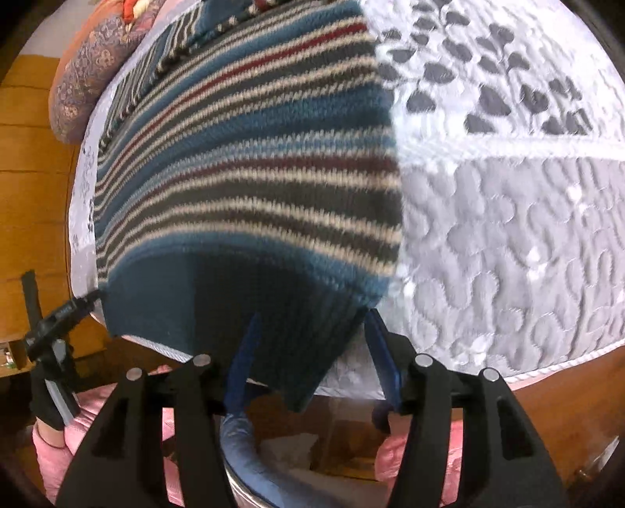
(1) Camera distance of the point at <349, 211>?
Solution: 13.9cm
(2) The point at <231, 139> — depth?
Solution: 17.0cm
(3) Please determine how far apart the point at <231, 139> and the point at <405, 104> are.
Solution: 13.4cm
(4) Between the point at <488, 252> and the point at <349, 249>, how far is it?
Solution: 8.5cm
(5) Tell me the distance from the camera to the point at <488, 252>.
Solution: 11.2cm
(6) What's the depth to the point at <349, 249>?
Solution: 14.0cm
